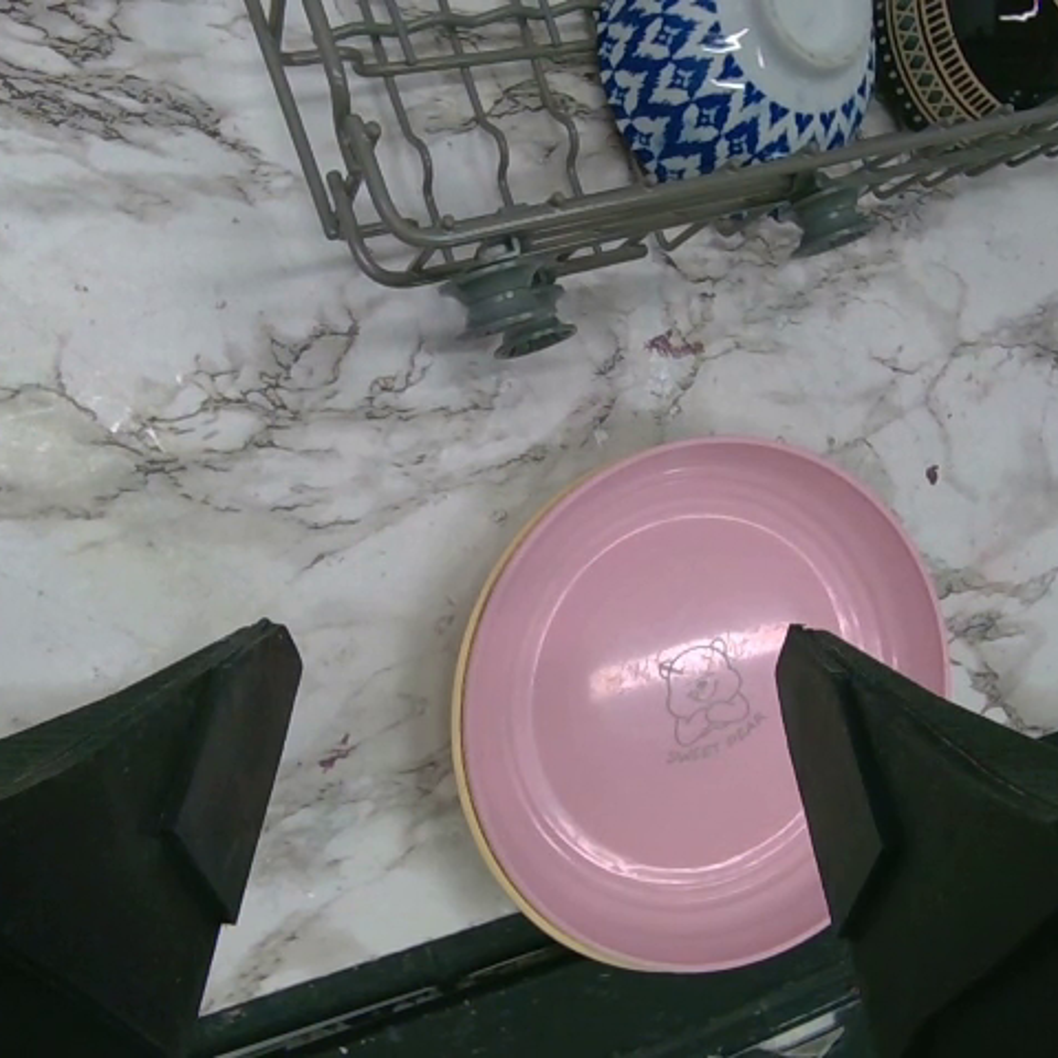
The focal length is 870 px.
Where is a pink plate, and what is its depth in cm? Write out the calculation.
Location: (627, 781)
Edges: (563, 941), (812, 456)
Apparent span = sqrt((812 - 563)^2 + (941 - 456)^2) = 545 px
Actual span: about 19.8 cm
Depth = focal length * actual span / apparent span = 870 * 19.8 / 545 = 31.6 cm
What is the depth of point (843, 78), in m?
0.313
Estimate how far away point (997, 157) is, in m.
0.407
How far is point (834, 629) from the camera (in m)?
0.363
